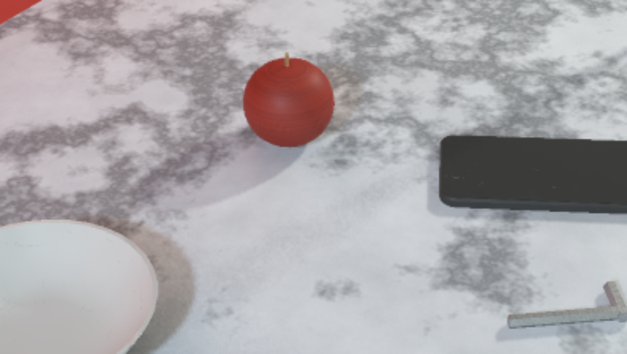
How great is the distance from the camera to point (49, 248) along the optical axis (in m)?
0.715

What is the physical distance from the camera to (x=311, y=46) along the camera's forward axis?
94.4 centimetres

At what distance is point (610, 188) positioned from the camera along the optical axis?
771mm

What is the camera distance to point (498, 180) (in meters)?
0.780

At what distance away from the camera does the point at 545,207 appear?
0.762m

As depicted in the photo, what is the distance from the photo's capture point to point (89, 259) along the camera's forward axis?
0.710 meters

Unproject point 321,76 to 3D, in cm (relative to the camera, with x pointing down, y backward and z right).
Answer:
(-7.0, -80.9, 0.5)

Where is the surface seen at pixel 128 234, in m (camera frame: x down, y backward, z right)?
(0.038, -0.754, -0.122)

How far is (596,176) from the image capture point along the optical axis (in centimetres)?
78.2

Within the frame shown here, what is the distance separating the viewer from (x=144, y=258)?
68.6 centimetres

